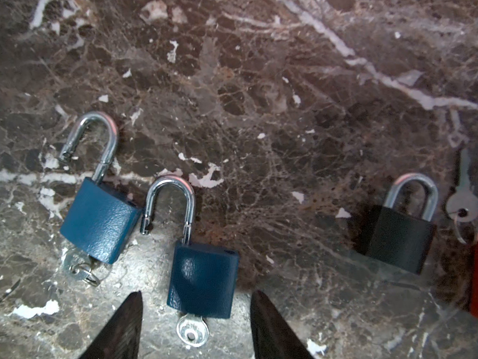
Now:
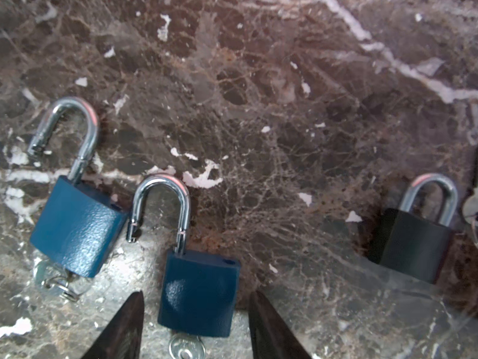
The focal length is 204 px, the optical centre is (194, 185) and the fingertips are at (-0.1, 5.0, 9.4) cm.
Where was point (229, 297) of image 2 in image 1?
[229, 283]
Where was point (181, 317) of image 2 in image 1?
[187, 300]
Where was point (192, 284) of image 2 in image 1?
[197, 272]
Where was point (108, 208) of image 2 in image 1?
[125, 204]
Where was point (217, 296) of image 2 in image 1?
[218, 282]
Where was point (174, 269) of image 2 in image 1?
[181, 258]
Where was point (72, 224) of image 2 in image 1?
[95, 217]
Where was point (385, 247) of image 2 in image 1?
[371, 241]
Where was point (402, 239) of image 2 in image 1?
[388, 233]
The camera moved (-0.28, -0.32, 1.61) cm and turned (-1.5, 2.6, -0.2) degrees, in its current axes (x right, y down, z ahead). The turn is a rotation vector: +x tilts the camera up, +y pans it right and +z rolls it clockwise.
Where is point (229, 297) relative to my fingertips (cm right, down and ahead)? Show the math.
Same point in image 1: (229, 283)
Lens distortion: small
With the camera's turn undone = (229, 283) rotated by (1.5, -2.6, 0.2) degrees = (219, 276)
Shift in y = 276 - 297 = -21 px
Pixels from centre = 276 - 185 = 91 px
Depth = (focal length * move down - pixels from centre * move ahead) / shift = (204 * (-0.32) - 91 * 1.61) / (-21) = (-65.28 - 146.51) / (-21) = -211.79 / (-21) = 10.1 cm
Right of the camera ~ 1.7 cm
Down from the camera ~ 5.1 cm
From the fingertips = (right, down, depth) - fingertips = (1.7, 5.1, 10.1) - (-0.1, 5.0, 9.4) = (1.8, 0.1, 0.7) cm
Between the fingers? maybe
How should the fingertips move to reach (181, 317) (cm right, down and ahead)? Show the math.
Same point in image 1: (187, 300)
Lens distortion: small
With the camera's turn undone = (187, 300) rotated by (1.5, -2.6, 0.2) degrees = (177, 293)
Shift in y = 293 - 317 = -24 px
Pixels from centre = 293 - 185 = 108 px
Depth = (focal length * move down - pixels from centre * move ahead) / shift = (204 * (-0.32) - 108 * 1.61) / (-24) = (-65.28 - 173.88) / (-24) = -239.16 / (-24) = 10.0 cm
Right of the camera ~ -0.7 cm
Down from the camera ~ 6.0 cm
From the fingertips = (right, down, depth) - fingertips = (-0.7, 6.0, 10.0) - (-0.1, 5.0, 9.4) = (-0.6, 1.0, 0.6) cm
Between the fingers? maybe
